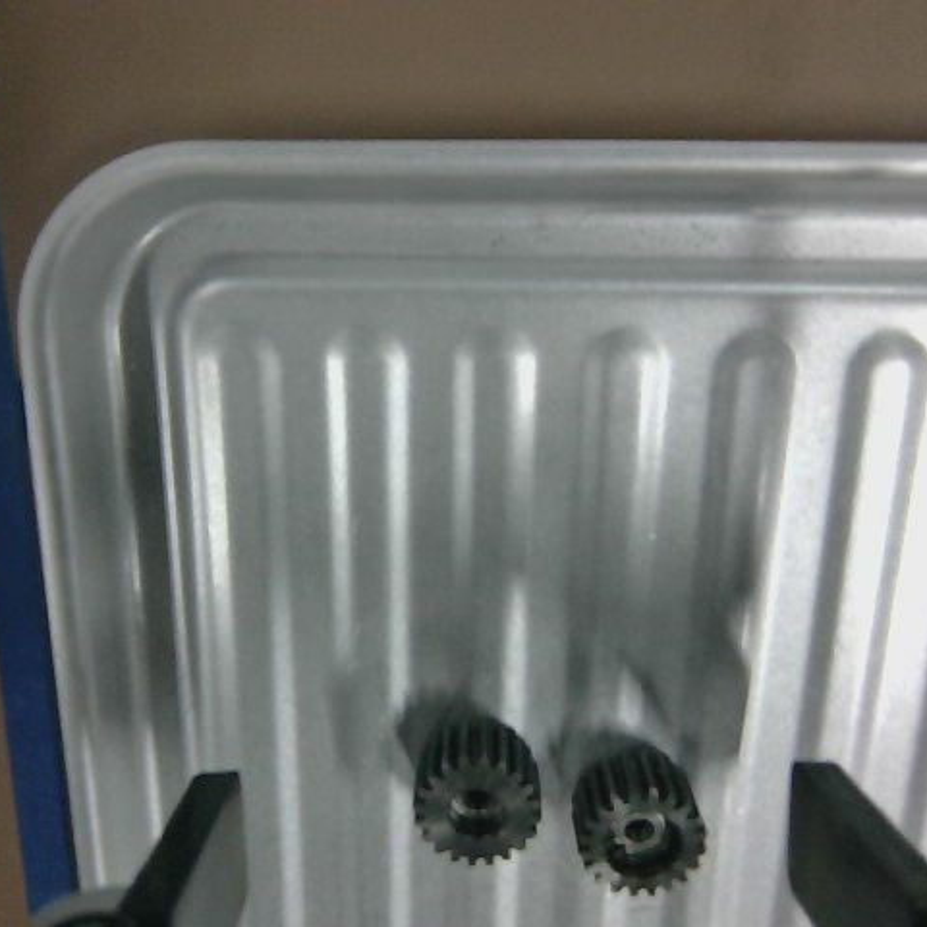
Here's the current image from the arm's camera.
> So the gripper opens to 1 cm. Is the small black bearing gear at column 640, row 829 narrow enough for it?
no
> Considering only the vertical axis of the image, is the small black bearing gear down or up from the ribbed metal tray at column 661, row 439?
down
